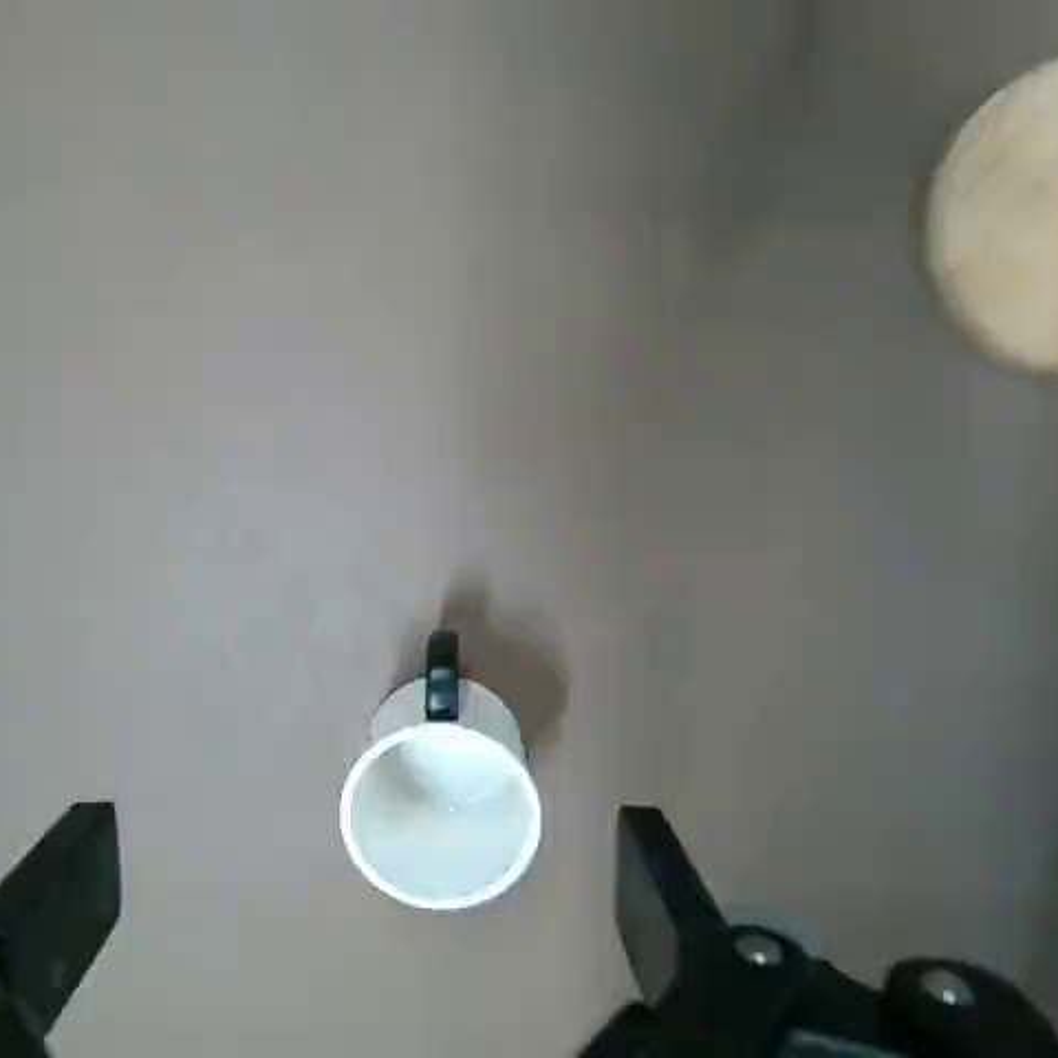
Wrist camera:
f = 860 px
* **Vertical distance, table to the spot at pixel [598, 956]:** 0 cm.
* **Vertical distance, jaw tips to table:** 31 cm.
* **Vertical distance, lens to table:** 46 cm.
